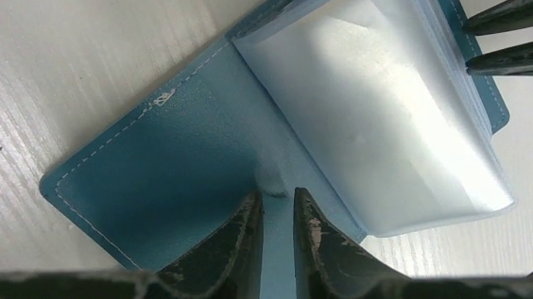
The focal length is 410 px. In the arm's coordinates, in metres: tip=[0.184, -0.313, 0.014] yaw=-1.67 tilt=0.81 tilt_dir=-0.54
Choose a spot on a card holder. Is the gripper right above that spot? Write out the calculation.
Card holder: at (154, 183)
Where the gripper would land: (274, 196)
Offset right in the picture ~ -0.042 m
Offset up in the picture ~ 0.010 m
Picture right, in the arm's axes = (cos(yaw), sin(yaw)) = (cos(-1.67), sin(-1.67)) = (-0.099, -0.995)
Picture up, in the arm's axes = (-sin(yaw), cos(yaw)) = (0.995, -0.099)
Move = offset right * picture right + offset up * picture up = -0.042 * (-0.099, -0.995) + 0.010 * (0.995, -0.099) = (0.014, 0.041) m
New position = tip + move = (0.184, -0.313) + (0.014, 0.041) = (0.198, -0.272) m
Distance to move = sqrt(0.014**2 + 0.041**2) = 0.043 m
Lined up (within 0.02 m)? 0.043 >= 0.02, so no
